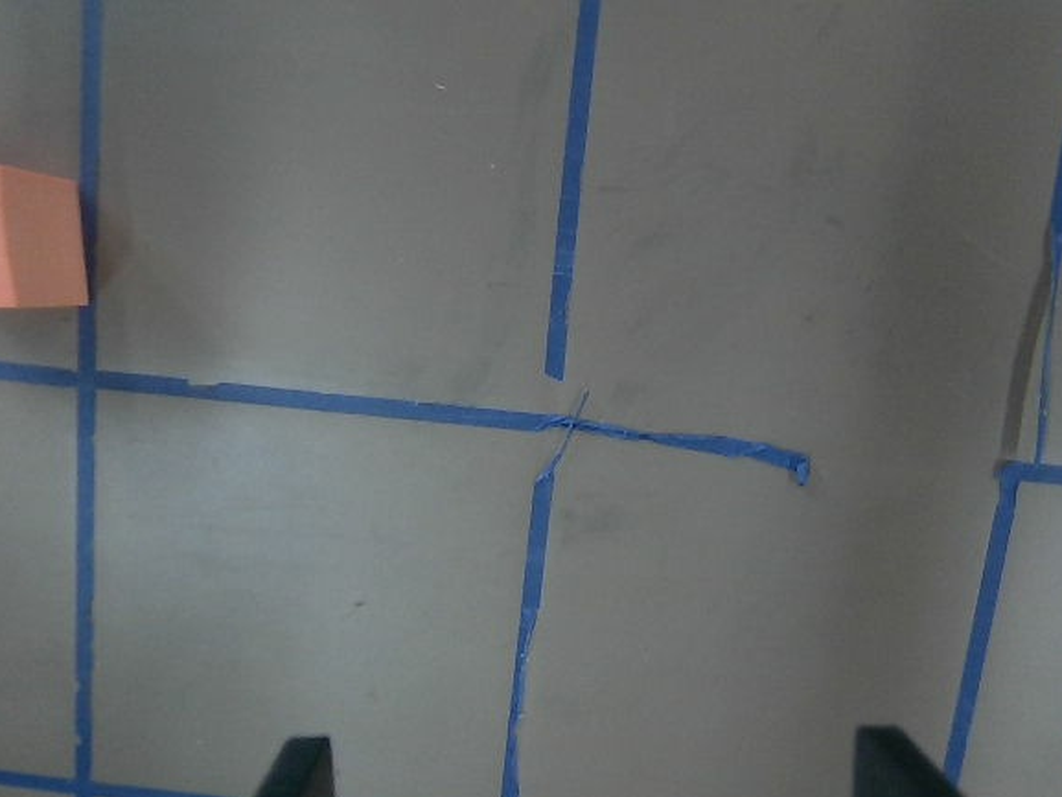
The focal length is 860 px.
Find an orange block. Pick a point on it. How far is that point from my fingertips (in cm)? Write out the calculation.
Where the fingertips would meet: pixel (588, 752), depth ≈ 16.0 cm
Orange block: pixel (8, 238), depth ≈ 38.2 cm
Forward = object depth - fingertip depth = 38.2 - 16.0 = 22.2 cm
Right of the fingertips ≈ -24.3 cm
Down from the fingertips ≈ -15.0 cm
Total distance = √(forward² + right² + down²) = √(22.2² + (-24.3)² + (-15.0)²) = 36.2 cm
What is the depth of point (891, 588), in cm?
44.9
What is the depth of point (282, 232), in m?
0.43
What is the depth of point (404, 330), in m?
0.44
